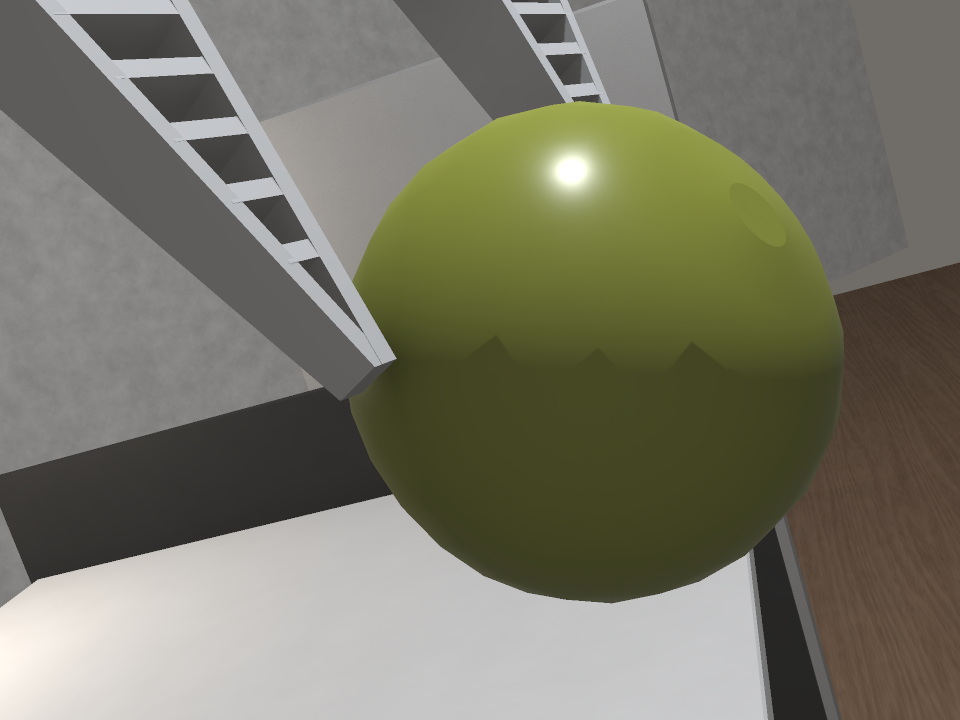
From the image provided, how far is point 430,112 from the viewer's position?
1271mm

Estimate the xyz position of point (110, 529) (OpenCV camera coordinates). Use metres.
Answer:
(-0.468, 0.215, 1.397)

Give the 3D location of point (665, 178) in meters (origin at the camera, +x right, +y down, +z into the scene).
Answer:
(0.026, -0.026, 0.155)

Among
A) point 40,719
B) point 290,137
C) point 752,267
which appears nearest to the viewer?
point 752,267

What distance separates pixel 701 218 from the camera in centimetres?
15.3

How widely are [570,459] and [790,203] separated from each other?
182.53 inches

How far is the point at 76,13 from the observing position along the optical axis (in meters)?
0.147

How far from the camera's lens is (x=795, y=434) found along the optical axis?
0.515ft

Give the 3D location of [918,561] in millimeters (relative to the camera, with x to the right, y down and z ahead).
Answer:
(816, 375, 2050)

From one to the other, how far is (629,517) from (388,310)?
0.045 meters

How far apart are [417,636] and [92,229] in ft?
8.730

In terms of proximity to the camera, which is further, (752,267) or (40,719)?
(40,719)

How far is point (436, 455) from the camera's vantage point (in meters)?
0.156

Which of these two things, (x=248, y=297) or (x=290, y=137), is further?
(x=290, y=137)

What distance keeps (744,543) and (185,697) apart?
0.836 m

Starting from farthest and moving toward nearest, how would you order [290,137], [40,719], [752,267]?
1. [290,137]
2. [40,719]
3. [752,267]

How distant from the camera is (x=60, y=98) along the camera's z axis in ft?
0.493

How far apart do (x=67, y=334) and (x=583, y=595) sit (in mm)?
3277

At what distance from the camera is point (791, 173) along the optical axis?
4.557 meters

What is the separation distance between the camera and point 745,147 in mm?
4436

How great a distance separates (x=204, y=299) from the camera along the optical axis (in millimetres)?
3399

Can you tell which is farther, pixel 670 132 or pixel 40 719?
pixel 40 719
